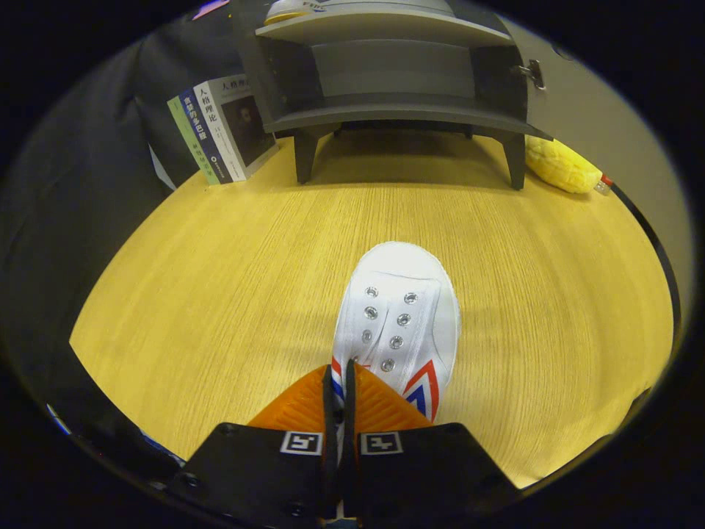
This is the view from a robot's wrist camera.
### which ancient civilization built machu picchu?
the inca

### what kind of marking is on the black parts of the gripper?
small black and white square tags

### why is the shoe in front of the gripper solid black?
it isn't, it's mostly white

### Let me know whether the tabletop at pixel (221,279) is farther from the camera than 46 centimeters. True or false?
False.

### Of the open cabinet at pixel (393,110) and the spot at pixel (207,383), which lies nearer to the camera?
The spot at pixel (207,383).

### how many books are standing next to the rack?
three

